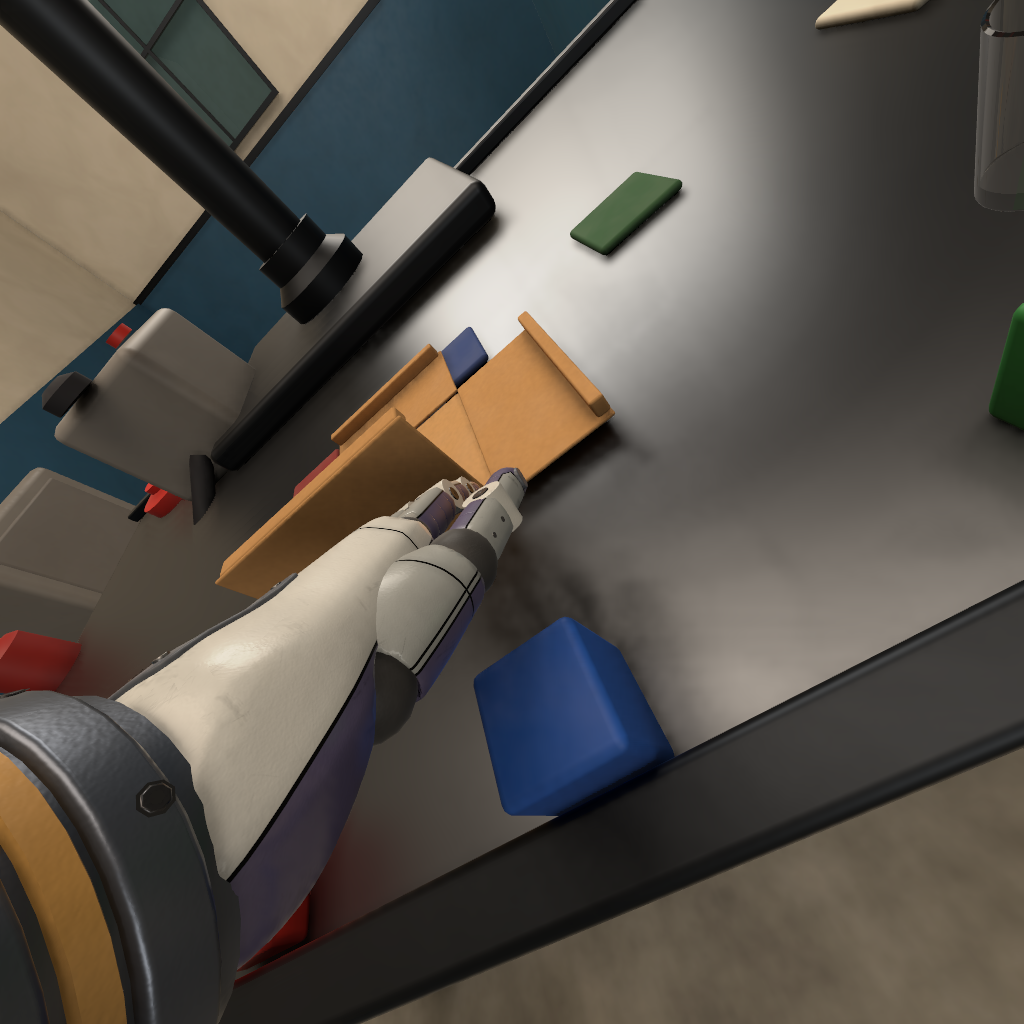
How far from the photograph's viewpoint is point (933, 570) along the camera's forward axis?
142mm

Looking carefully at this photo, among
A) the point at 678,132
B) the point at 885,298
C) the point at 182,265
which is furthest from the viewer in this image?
the point at 182,265

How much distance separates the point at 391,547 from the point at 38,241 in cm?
543.0

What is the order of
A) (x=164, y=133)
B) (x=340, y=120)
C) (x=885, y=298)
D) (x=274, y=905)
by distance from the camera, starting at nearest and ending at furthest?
(x=274, y=905)
(x=885, y=298)
(x=164, y=133)
(x=340, y=120)

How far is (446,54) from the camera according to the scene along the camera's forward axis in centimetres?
335.7

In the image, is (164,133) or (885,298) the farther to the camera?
(164,133)

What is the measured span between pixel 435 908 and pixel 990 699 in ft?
0.615

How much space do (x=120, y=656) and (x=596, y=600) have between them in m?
0.768

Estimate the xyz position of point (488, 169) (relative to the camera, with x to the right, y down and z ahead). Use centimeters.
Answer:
(-4.2, -61.1, 75.5)

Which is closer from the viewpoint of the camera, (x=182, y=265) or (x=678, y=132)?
(x=678, y=132)

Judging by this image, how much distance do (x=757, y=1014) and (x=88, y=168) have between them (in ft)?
18.442

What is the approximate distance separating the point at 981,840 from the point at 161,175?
17.894 ft

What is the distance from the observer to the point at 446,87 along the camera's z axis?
3.479 meters

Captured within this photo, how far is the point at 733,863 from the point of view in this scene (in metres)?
0.119

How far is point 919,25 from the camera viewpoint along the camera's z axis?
10.92 inches

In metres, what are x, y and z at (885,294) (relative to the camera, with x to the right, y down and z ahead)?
(0.177, -0.103, 0.200)

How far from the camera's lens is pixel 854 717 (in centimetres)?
11.8

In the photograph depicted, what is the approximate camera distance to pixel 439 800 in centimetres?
20.8

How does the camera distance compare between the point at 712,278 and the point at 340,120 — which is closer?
the point at 712,278

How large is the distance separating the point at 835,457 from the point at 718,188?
264 millimetres

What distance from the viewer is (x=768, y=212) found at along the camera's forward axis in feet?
0.902

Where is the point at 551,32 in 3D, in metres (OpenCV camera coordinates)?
(0.197, -2.388, 2.108)

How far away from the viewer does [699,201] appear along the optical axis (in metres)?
0.326
